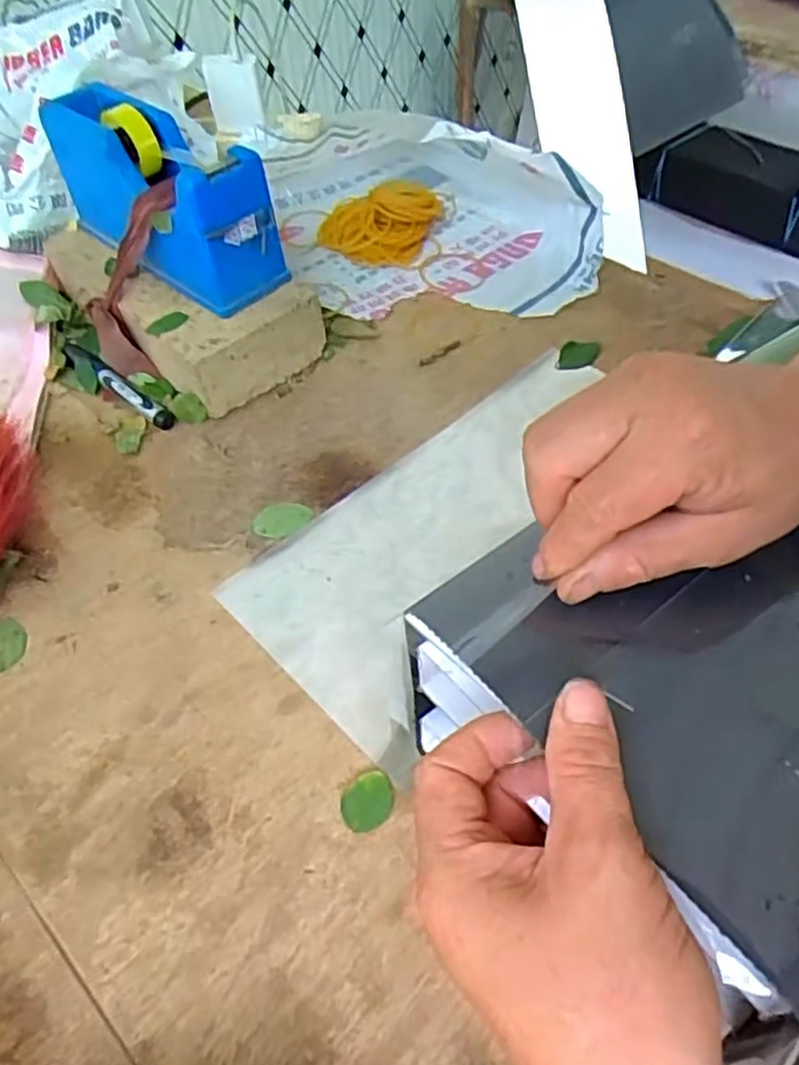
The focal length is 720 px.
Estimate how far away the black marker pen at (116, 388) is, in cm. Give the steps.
Edges: (64, 344), (173, 426)
True size across the line of sight ≈ 10.4 cm
Size in pixels = √((173 - 64)² + (426 - 344)²) = 136 px
Distance from the camera = focal length × true size / size in pixels = 720 × 10.4 / 136 = 55.1 cm
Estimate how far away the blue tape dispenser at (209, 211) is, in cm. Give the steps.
Edges: (38, 112), (291, 276)
True size across the line of sight ≈ 22.5 cm
Size in pixels = √((291 - 38)² + (276 - 112)²) = 302 px
Distance from the camera = focal length × true size / size in pixels = 720 × 22.5 / 302 = 53.6 cm
